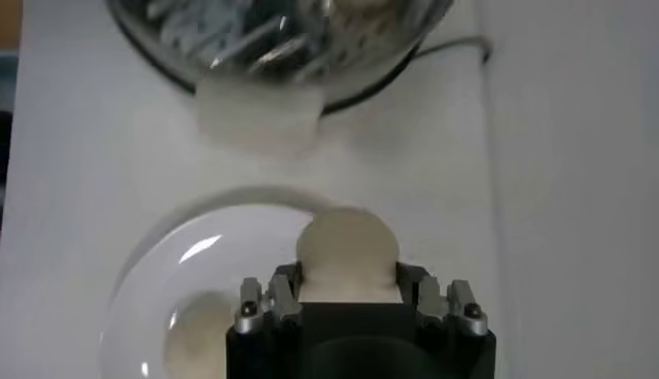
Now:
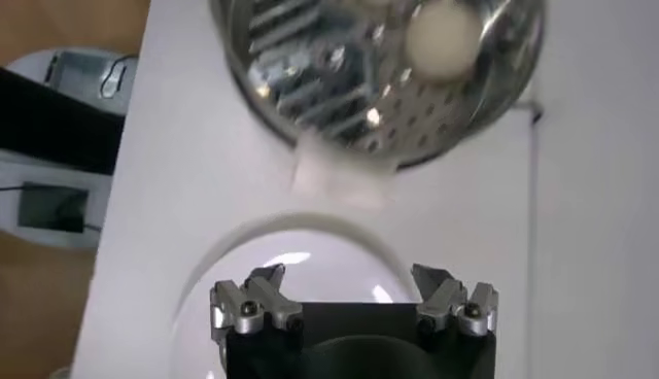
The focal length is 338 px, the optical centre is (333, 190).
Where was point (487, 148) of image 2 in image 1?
[436, 94]
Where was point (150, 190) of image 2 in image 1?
[57, 182]
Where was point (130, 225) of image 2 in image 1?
[36, 225]
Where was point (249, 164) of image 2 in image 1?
[172, 139]
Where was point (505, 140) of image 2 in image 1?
[454, 83]
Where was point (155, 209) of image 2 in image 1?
[66, 204]
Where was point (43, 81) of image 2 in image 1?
out of view
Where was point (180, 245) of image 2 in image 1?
[102, 241]
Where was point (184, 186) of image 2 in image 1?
[98, 174]
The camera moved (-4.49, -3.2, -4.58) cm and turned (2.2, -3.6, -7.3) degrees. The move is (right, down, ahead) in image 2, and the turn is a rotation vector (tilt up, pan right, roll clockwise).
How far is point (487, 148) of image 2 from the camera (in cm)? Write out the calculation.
In image 1: (436, 94)
Lens distortion: small
With the camera's turn undone = (436, 94) rotated by (-2.2, 3.6, 7.3) degrees = (469, 121)
Disparity in y = 121 - 148 = -27 px
Pixels from centre = 121 - 190 = -69 px
Depth = (focal length · move down - pixels from centre · move ahead) / disparity = (338 · (-3.2) - (-69) · (-4.58)) / (-27) = (-1081.6 - 316.02) / (-27) = -1397.62 / (-27) = 51.8 cm
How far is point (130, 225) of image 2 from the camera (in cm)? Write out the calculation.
In image 1: (36, 225)
Lens distortion: small
With the camera's turn undone = (36, 225) rotated by (-2.2, 3.6, 7.3) degrees = (68, 201)
Disparity in x = 68 - 130 = -62 px
Pixels from centre = 68 - 333 = -265 px
Depth = (focal length · move right - pixels from centre · move ahead) / disparity = (338 · (-4.49) - (-265) · (-4.58)) / (-62) = (-1517.62 - 1213.7) / (-62) = -2731.32 / (-62) = 44.1 cm
